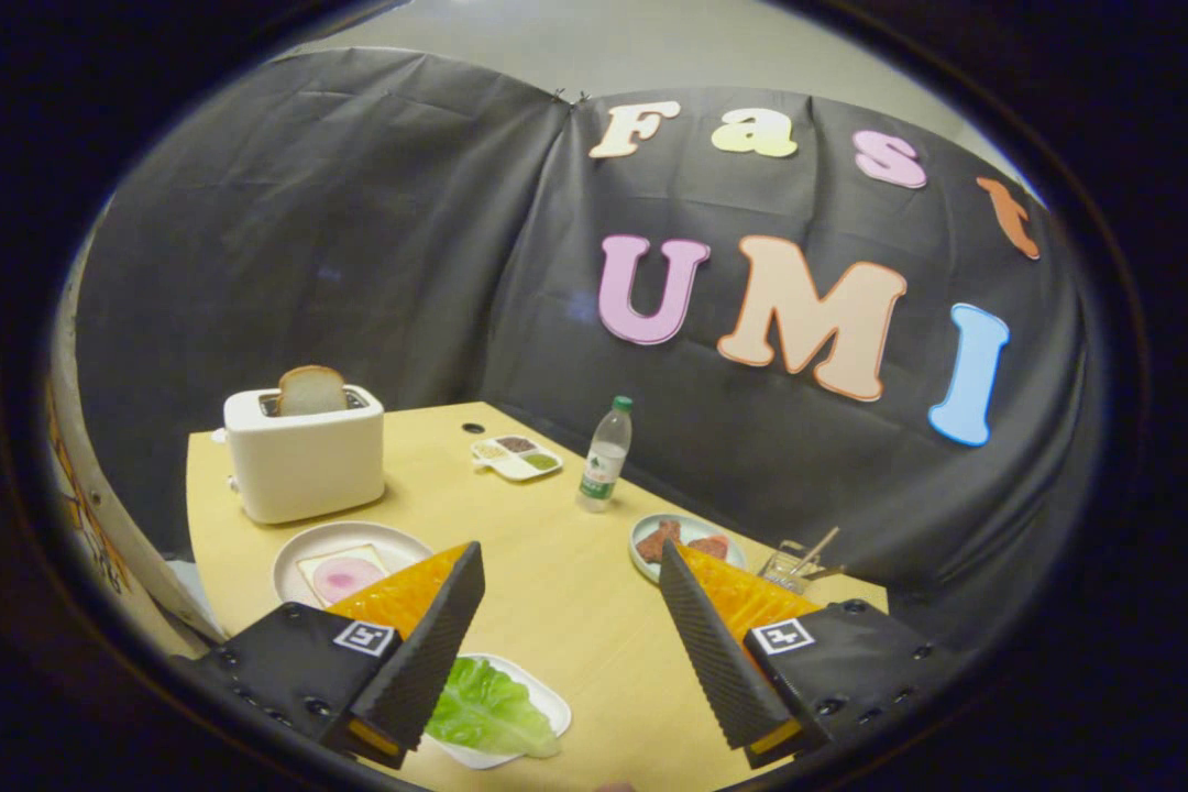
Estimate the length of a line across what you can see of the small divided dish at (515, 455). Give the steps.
True size ≈ 18.2 cm
Edges: (472, 458), (560, 458)
Apparent size = 560 - 472 = 88 px
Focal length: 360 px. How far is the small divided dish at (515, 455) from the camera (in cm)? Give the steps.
Depth = focal length · true size / apparent size = 360 · 18.2 / 88 = 74.5 cm
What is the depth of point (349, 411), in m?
0.38
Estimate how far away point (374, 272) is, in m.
0.78
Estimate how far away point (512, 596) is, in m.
0.38
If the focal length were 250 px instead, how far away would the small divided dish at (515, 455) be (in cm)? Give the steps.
Depth = focal length · true size / apparent size = 250 · 18.2 / 88 = 51.7 cm
